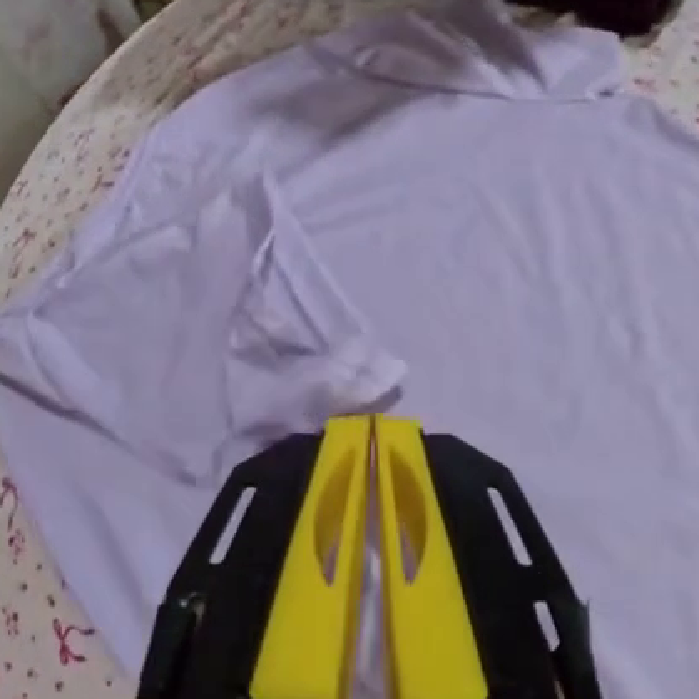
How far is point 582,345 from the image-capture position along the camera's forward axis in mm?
218

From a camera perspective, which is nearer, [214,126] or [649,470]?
[649,470]

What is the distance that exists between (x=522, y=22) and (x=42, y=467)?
50.7cm

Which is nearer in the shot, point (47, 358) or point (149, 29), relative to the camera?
point (47, 358)

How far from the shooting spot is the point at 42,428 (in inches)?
11.78

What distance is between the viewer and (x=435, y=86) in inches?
12.86

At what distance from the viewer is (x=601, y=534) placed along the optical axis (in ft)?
0.571

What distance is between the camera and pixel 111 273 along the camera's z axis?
0.339 meters

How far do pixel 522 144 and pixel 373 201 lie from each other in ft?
0.346

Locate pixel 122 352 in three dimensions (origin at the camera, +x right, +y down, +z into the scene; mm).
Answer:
(-158, -2, 307)

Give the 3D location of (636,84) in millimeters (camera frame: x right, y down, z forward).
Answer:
(209, -206, 287)

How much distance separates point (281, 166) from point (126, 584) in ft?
0.986

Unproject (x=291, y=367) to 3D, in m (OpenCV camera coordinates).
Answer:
(-0.032, 0.009, 0.260)

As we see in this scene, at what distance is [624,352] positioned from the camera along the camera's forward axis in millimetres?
208

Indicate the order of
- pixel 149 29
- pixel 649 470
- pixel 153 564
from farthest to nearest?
1. pixel 149 29
2. pixel 153 564
3. pixel 649 470

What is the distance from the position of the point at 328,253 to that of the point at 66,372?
20.9cm

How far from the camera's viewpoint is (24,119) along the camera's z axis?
5.029 ft

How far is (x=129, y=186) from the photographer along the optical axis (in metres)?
0.376

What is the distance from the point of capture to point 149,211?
0.359m

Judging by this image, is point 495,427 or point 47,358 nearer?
point 495,427

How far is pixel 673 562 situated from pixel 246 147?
388 mm

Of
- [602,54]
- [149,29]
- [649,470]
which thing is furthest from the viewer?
[149,29]

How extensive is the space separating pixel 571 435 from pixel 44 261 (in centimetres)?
44.2
